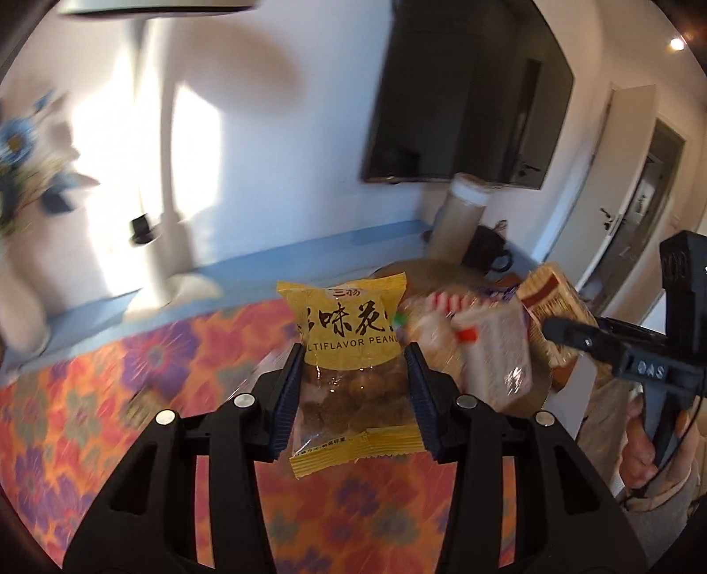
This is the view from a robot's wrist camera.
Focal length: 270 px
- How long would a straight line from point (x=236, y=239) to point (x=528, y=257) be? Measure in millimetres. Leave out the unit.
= 568
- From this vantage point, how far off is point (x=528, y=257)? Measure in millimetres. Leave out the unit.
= 494
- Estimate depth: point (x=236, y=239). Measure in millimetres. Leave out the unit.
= 413
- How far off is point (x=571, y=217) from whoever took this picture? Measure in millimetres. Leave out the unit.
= 1652
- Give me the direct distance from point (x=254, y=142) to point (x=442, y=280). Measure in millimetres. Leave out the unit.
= 332
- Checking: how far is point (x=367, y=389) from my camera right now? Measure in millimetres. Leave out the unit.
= 95
